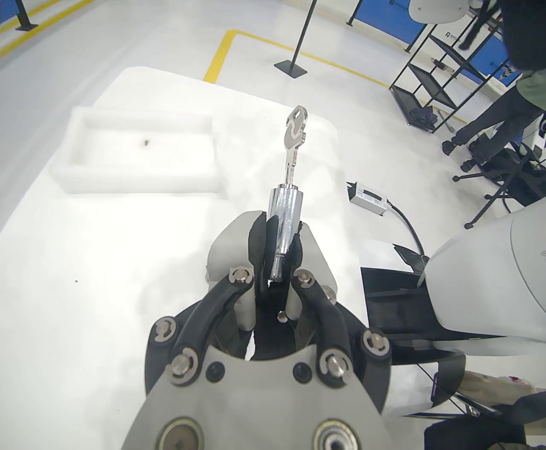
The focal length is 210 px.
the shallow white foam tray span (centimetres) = 25.9
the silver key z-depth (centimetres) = 11.7
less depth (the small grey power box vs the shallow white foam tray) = shallow white foam tray
